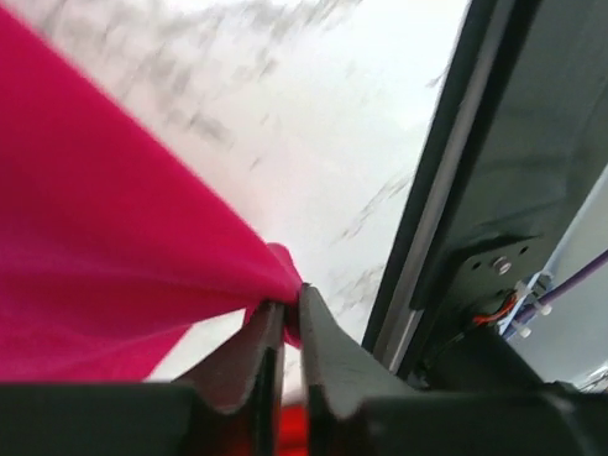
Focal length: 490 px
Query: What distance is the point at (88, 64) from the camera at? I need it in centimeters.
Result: 13 centimetres.
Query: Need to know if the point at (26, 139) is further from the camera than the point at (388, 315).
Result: No.
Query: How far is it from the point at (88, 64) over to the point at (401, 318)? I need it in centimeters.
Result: 24 centimetres.
